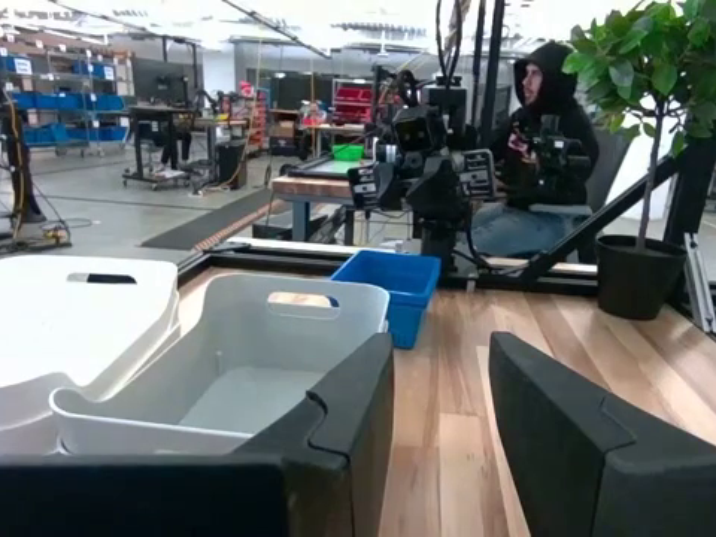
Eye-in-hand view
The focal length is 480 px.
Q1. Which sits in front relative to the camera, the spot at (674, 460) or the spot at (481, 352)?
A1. The spot at (674, 460)

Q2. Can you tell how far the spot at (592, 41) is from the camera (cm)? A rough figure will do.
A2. 60 cm

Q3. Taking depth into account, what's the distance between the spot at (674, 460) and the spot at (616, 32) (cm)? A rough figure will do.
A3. 69 cm

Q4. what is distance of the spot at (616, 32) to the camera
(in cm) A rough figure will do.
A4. 58 cm

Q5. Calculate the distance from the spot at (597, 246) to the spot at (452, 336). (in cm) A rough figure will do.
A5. 27 cm

